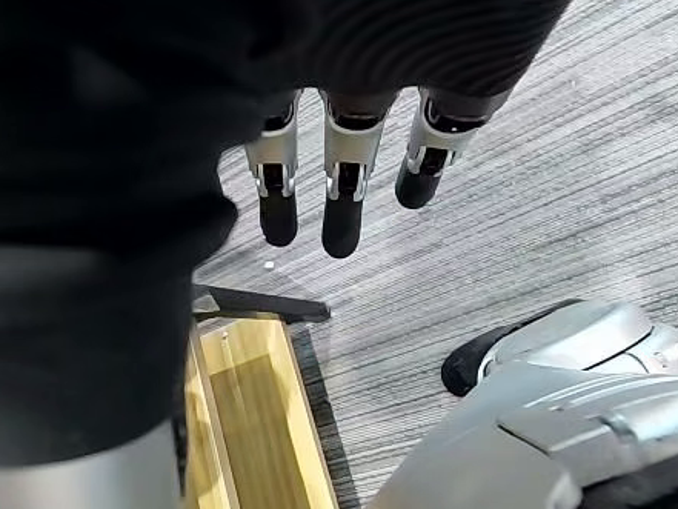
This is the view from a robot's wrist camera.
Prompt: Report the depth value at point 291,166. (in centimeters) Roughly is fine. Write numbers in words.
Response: sixteen centimetres

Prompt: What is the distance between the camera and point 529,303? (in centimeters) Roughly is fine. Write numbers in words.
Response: fifty-four centimetres

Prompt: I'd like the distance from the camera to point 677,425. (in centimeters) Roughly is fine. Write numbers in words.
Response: twelve centimetres

